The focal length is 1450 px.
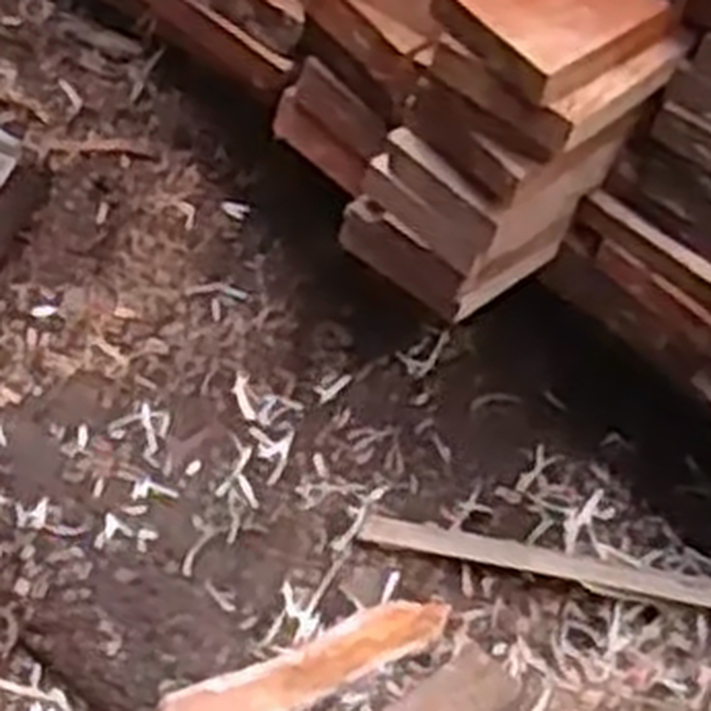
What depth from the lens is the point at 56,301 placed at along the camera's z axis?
140.7 centimetres

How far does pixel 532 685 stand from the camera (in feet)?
4.034

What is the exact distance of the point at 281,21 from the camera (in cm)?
126.8

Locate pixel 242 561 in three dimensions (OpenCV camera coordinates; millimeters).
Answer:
(-100, 180, 1262)

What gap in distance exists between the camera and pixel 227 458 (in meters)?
1.333

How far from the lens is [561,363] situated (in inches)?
56.03

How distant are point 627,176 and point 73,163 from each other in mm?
612

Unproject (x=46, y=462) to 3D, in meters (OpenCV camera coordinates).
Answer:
(-0.281, 0.097, 1.300)

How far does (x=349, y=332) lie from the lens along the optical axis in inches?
55.63

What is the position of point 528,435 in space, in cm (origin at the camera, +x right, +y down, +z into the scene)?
(16.0, 7.5, 137.0)

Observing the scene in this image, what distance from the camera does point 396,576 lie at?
1272mm

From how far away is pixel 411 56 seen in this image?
1.108 metres

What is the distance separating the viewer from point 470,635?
1.256 meters
